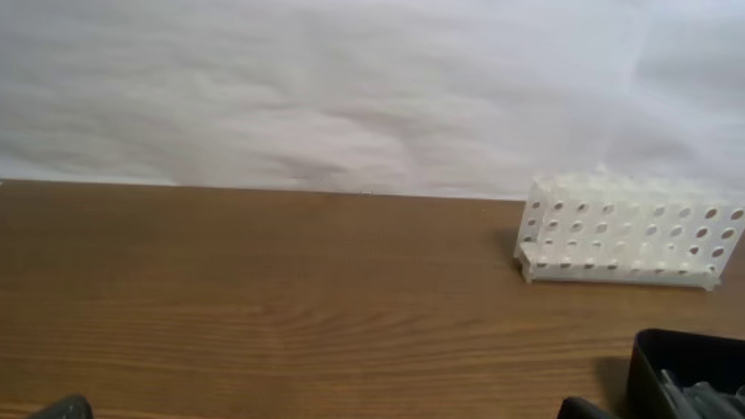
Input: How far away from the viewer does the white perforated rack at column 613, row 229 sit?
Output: 0.433 m
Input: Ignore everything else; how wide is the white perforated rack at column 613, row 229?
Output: 0.098 m
